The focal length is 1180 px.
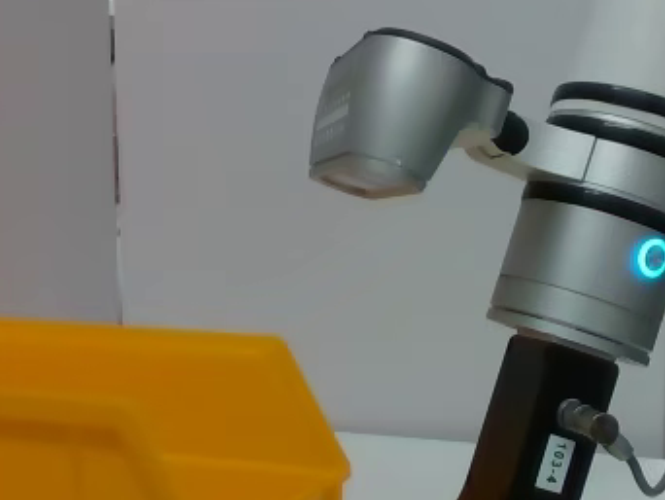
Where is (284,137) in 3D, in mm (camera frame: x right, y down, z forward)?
(-33, -78, 824)

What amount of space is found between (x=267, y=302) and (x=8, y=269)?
7.08 inches

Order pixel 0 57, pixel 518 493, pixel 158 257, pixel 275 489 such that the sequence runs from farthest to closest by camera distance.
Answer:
1. pixel 158 257
2. pixel 0 57
3. pixel 275 489
4. pixel 518 493

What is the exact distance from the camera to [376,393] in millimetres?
829

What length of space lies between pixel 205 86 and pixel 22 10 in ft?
0.448

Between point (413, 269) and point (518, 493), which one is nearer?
point (518, 493)

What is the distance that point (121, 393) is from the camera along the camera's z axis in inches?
22.00

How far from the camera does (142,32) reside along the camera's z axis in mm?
841

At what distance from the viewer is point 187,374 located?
1.794 feet

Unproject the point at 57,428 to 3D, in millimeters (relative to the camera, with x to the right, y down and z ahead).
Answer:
(-97, 64, 425)

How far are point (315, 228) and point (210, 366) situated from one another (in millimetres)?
295

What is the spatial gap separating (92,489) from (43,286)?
1.223ft

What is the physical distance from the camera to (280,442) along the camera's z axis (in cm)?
53.6

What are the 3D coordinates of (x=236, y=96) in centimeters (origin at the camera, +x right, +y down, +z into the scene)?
(-6.6, -10.6, 82.9)

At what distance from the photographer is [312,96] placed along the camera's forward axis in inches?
32.06

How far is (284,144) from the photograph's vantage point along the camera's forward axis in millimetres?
825

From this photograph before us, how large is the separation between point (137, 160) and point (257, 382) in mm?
357

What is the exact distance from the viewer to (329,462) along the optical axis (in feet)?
1.739

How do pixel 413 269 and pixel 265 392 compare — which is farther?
pixel 413 269

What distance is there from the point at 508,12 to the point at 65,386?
1.265 ft

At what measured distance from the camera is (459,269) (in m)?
0.803

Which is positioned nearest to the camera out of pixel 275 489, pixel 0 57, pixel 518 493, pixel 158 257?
pixel 518 493

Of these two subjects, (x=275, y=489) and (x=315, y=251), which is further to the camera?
(x=315, y=251)
